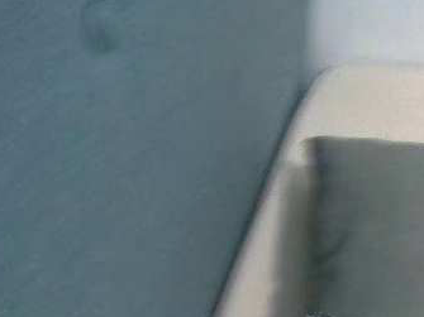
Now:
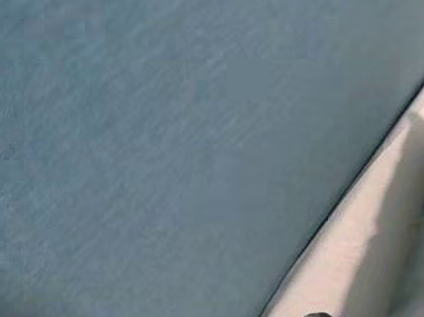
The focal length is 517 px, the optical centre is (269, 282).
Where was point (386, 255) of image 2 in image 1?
[290, 310]
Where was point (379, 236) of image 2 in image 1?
[280, 293]
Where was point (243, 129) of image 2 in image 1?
[114, 249]
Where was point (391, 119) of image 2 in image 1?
[263, 170]
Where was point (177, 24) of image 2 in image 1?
[14, 185]
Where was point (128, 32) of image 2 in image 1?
out of view
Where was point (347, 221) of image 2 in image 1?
[245, 285]
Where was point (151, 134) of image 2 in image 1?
[12, 296]
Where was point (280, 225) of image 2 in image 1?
[178, 315]
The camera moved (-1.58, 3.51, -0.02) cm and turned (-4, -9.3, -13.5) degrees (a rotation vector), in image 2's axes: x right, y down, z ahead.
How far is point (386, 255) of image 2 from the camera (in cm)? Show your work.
Match in image 1: (290, 310)
Lens distortion: small
With the camera's turn undone = (290, 310) rotated by (4, 9.3, 13.5) degrees = (371, 289)
Parallax in y = 289 - 255 = 34 px
Pixels from centre = 289 - 282 = 7 px
Depth = (focal length · move down - pixels from centre · move ahead) / parallax = (517 · 3.51 - 7 · (-0.02)) / 34 = (1814.67 - (-0.14)) / 34 = 1814.81 / 34 = 53.4 cm
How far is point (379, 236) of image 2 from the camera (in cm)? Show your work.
Match in image 1: (280, 293)
Lens distortion: small
With the camera's turn undone = (280, 293) rotated by (4, 9.3, 13.5) degrees = (366, 269)
Parallax in y = 269 - 236 = 33 px
Pixels from centre = 269 - 282 = -13 px
Depth = (focal length · move down - pixels from centre · move ahead) / parallax = (517 · 3.51 - (-13) · (-0.02)) / 33 = (1814.67 - 0.26) / 33 = 1814.41 / 33 = 55.0 cm
